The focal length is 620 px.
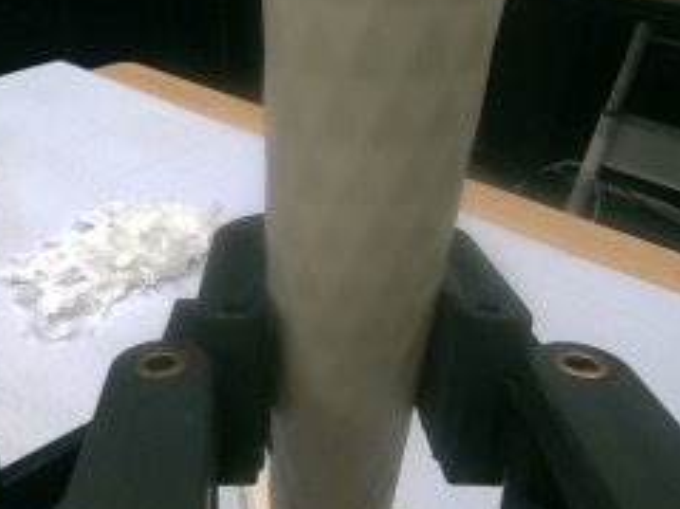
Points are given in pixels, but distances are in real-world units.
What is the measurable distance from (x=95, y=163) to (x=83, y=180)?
0.031m

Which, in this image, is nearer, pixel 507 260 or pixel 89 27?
pixel 507 260

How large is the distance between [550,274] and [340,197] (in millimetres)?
402

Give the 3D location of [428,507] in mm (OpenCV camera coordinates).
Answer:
(38, 111, 276)

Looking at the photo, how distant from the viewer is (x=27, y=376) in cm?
30.6

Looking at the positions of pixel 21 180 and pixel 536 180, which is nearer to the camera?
pixel 21 180

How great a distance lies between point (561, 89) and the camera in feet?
5.588

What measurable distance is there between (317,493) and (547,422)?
42 millimetres

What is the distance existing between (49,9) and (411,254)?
1.570 meters

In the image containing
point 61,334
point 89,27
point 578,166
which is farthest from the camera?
point 578,166

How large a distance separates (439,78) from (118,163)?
48.6 centimetres

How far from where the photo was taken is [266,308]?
82mm

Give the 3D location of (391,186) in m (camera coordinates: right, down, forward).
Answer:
(0.005, -0.007, 0.068)

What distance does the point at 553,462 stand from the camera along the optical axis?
0.065 meters

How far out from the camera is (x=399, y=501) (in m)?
0.276

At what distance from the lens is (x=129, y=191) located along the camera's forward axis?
0.467 m

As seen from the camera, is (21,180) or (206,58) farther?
(206,58)

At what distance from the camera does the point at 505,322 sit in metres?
0.077

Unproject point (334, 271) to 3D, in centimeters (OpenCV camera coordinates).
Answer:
(-0.1, 0.2, 7.4)

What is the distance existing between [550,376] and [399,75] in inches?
1.46

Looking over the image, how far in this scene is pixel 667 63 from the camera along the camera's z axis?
1.529m

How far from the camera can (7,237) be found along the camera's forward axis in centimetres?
40.2

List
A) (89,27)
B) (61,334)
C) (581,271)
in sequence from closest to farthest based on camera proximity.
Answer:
(61,334) < (581,271) < (89,27)
